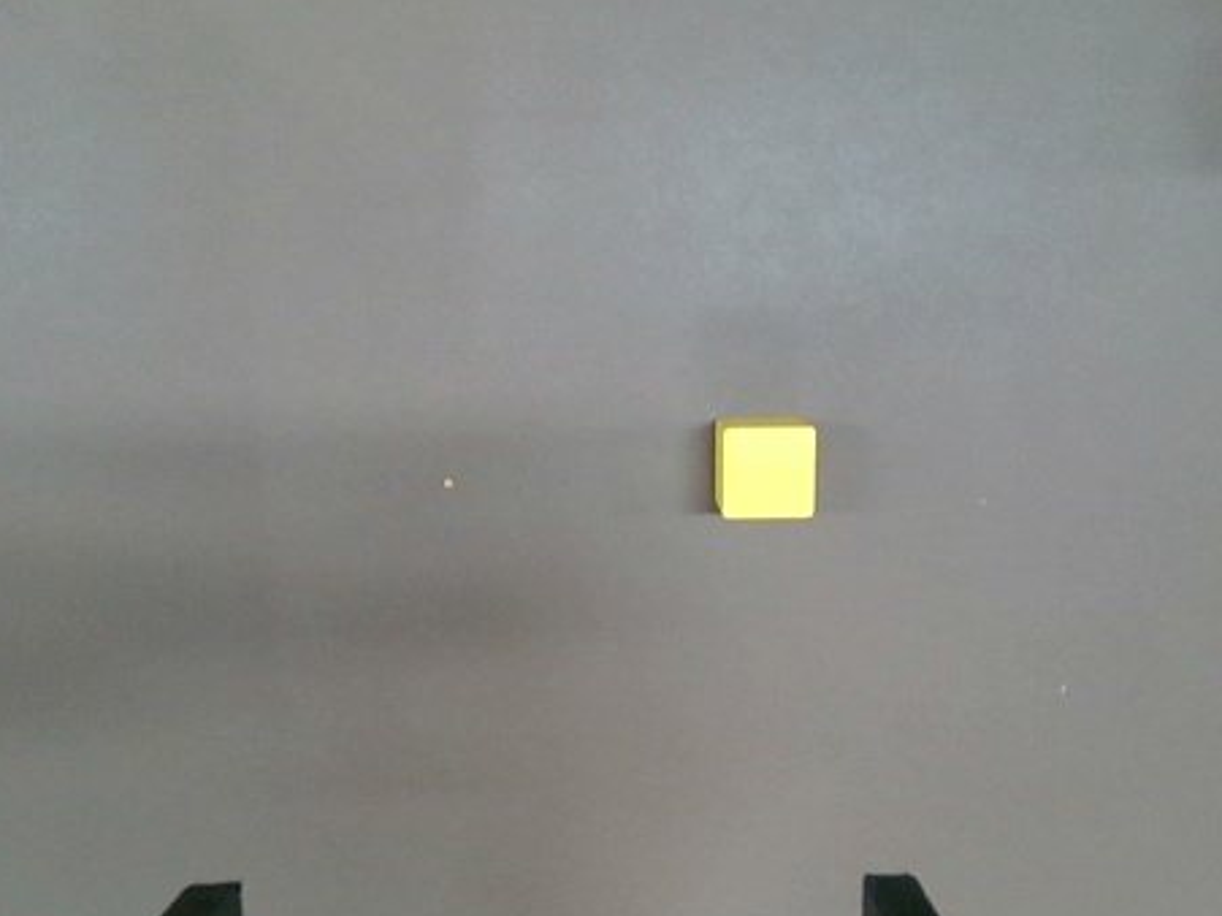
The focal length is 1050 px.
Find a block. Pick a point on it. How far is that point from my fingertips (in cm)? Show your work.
Where the fingertips would meet: at (555, 898), depth ≈ 16.4 cm
Block: at (768, 470), depth ≈ 56.1 cm
Forward = object depth − fingertip depth = 56.1 − 16.4 = 39.7 cm
Right of the fingertips ≈ 8.7 cm
Down from the fingertips ≈ -8.4 cm
Straight-line distance = √(forward² + right² + down²) = √(39.7² + 8.7² + (-8.4)²) = 41.5 cm
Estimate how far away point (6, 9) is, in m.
0.56
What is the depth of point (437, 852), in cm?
66.5
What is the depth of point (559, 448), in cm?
60.8
